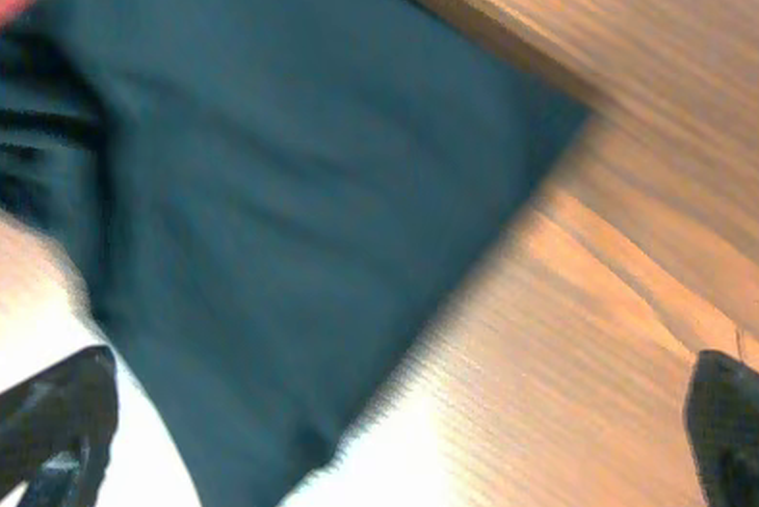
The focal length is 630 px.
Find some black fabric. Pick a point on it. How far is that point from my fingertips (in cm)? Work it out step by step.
Where the fingertips would meet: at (399, 400), depth ~ 9.5 cm
Black fabric: at (272, 151), depth ~ 24.4 cm
Forward = object depth - fingertip depth = 24.4 - 9.5 = 14.9 cm
Right of the fingertips ~ -5.0 cm
Down from the fingertips ~ -4.2 cm
Distance = sqrt(forward**2 + right**2 + down**2) = sqrt(14.9**2 + (-5.0)**2 + (-4.2)**2) = 16.3 cm
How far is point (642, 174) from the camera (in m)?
0.27
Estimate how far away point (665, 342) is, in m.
0.26
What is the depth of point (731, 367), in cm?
8.6
